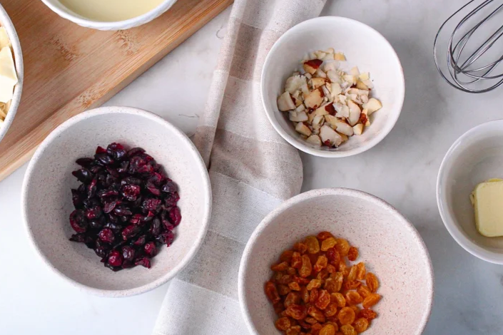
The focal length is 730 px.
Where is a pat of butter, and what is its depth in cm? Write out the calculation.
Position in the image: (496, 207)
Endpoints: (496, 179), (496, 236)
Apparent span = 236 − 179 = 57 px
Actual span ≈ 3.9 cm
Distance = focal length × actual span / apparent span = 730 × 3.9 / 57 = 49.9 cm
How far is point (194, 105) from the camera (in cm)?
54.8
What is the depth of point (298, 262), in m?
0.502
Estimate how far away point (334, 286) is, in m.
0.502
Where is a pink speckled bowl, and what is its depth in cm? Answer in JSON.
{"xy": [377, 256], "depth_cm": 50.6}
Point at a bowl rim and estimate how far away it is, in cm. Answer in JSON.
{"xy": [243, 285], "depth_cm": 46.4}
